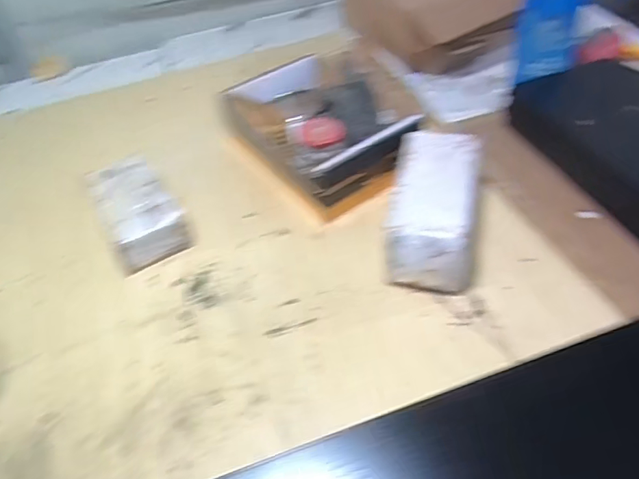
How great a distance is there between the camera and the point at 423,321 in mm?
621

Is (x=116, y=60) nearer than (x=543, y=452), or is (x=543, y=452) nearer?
(x=543, y=452)

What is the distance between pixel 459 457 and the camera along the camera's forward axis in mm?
580

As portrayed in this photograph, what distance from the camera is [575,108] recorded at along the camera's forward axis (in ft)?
2.836

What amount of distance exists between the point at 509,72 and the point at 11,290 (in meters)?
1.008

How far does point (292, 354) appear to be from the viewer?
2.008 feet

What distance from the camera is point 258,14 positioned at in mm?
1379

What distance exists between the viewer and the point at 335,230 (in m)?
0.763

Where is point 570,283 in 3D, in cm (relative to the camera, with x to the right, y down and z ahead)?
(32.5, 5.7, 64.8)

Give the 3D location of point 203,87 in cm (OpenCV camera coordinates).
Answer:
(-27.0, -35.2, 116.0)

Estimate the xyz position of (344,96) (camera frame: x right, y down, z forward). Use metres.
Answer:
(0.045, -0.253, 0.881)

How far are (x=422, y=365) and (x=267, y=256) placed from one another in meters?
0.283

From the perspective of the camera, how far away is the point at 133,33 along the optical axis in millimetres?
1309

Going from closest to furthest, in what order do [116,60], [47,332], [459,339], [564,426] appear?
1. [564,426]
2. [459,339]
3. [47,332]
4. [116,60]

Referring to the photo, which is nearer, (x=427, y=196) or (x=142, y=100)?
(x=427, y=196)

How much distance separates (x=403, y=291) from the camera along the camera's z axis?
67.2 centimetres

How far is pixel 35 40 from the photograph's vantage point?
1.226 m

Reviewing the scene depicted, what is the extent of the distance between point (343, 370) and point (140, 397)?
0.243 m

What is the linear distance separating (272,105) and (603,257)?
0.575 metres

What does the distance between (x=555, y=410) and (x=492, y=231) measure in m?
0.280

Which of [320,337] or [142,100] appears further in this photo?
[142,100]

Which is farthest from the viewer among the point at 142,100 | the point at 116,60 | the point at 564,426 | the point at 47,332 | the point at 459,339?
the point at 116,60

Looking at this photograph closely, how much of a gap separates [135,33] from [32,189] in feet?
1.865
